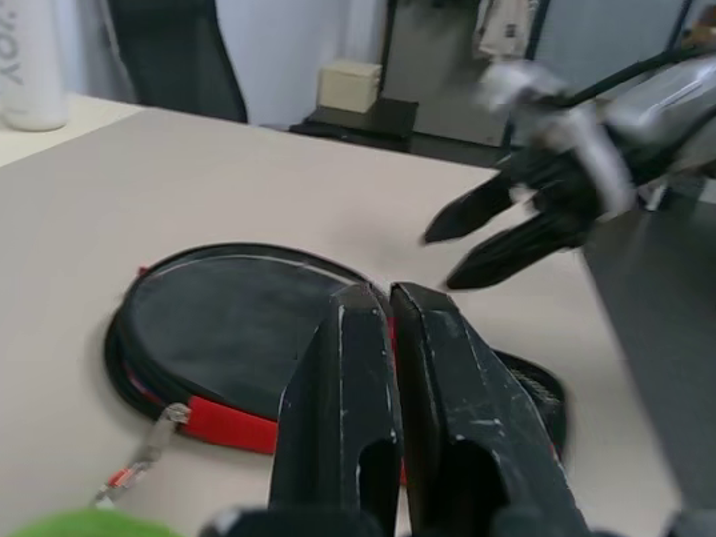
If you measured from the camera, would pixel (255,475) or pixel (543,129) be closer? Answer in a sentence.
I'd say pixel (255,475).
If you measured from the camera, would pixel (594,504) or pixel (263,356) be closer? Answer in a sentence.
I'd say pixel (594,504).
Distance between pixel (255,475) and pixel (602,511) please
Measure in cm. Tell me briefly.
About 17.2 cm.
Pixel (602,511) — depth in cm? Tell me briefly.
About 26.3 cm.
Compute the depth of pixel (646,184) in camera coordinates. Measure in cm. Answer in a sentence.
Its depth is about 29.3 cm.
Distance of pixel (684,128) from the lens in cm? Tell me briefly.
Maybe 28.1 cm.
